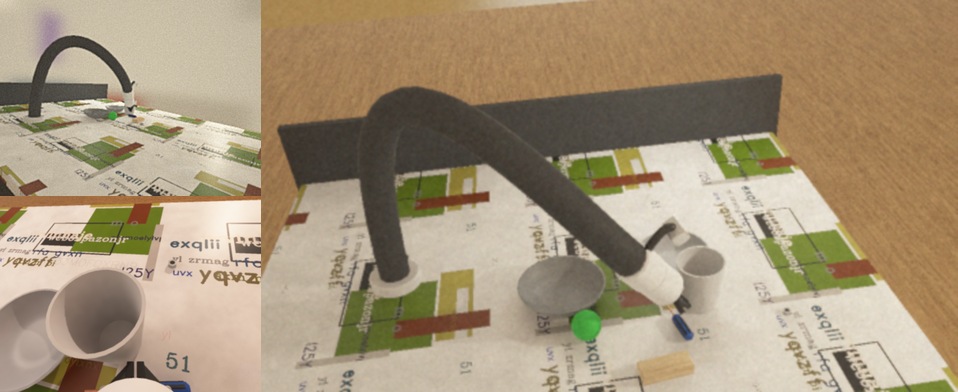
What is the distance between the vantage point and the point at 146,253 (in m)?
0.279

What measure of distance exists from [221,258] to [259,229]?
9.7 centimetres

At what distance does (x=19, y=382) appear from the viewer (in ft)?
0.571

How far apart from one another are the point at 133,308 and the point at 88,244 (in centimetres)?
21.0

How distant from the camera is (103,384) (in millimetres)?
173

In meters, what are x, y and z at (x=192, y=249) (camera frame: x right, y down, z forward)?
(0.107, -0.076, 0.268)

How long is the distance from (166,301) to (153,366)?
0.289ft

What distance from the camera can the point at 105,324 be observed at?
206 millimetres

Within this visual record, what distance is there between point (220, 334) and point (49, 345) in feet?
0.709

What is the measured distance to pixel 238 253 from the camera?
0.246 metres

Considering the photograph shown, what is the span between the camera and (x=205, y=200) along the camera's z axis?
73.34 inches

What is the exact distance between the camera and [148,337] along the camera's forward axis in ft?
0.639

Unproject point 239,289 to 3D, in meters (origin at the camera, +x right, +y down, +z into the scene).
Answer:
(0.150, -0.006, 0.211)

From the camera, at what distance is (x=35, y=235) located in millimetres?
372

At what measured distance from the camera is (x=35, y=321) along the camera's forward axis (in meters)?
0.232

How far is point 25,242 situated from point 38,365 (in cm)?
29.0

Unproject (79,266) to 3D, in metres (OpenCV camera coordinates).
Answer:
(-0.092, -0.049, 0.289)
